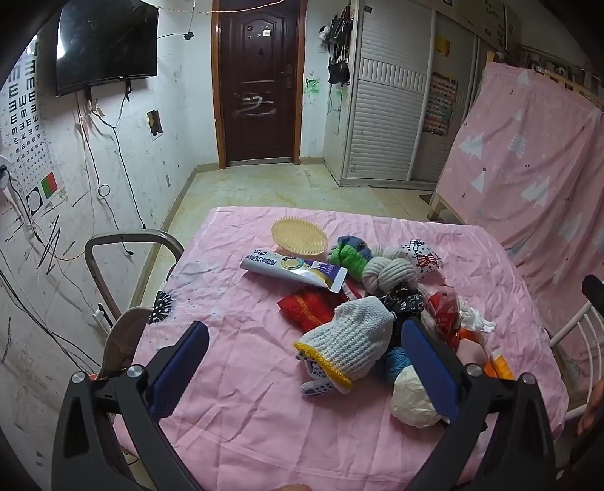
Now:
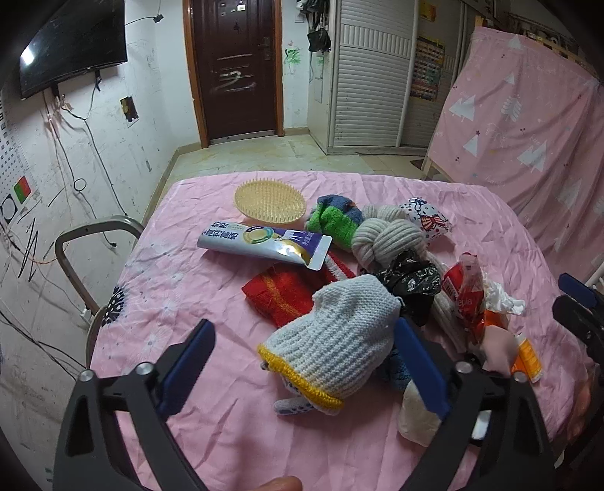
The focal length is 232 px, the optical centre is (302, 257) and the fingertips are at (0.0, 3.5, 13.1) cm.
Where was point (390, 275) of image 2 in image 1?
[389, 299]
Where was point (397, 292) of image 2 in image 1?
[392, 310]
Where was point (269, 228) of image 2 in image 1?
[300, 258]
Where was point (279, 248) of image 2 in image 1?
[308, 275]
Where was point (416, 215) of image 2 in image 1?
[414, 254]
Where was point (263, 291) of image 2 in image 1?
[295, 306]
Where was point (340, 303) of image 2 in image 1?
[354, 314]
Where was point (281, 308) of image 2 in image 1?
[309, 319]
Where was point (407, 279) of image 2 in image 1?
[400, 302]
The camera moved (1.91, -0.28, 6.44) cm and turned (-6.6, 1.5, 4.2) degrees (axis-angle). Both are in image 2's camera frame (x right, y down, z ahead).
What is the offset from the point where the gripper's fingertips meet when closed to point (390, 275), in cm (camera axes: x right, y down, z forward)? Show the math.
Same point in image 1: (389, 299)
Lens distortion: small
With the camera's turn undone = (389, 299) rotated by (6.6, -1.5, -4.2) degrees = (383, 266)
Shift in y = 266 − 275 = -9 px, too small to triangulate
Estimated depth ≈ 15.8 cm
Right of the camera ≈ 6.3 cm
Down from the camera ≈ 1.3 cm
From the fingertips = (right, down, depth) − fingertips = (6.3, 1.3, 15.8) − (0.0, 3.5, 13.1) = (6.3, -2.2, 2.7) cm
Would closing now pinch that exact spot? no
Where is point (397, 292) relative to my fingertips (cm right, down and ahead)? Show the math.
Same point in image 1: (392, 310)
Lens distortion: too large to triangulate
Estimated depth ≈ 14.7 cm
Right of the camera ≈ 6.4 cm
Down from the camera ≈ 2.4 cm
From the fingertips = (right, down, depth) − fingertips = (6.4, 2.4, 14.7) − (0.0, 3.5, 13.1) = (6.4, -1.1, 1.6) cm
Would closing now pinch that exact spot? no
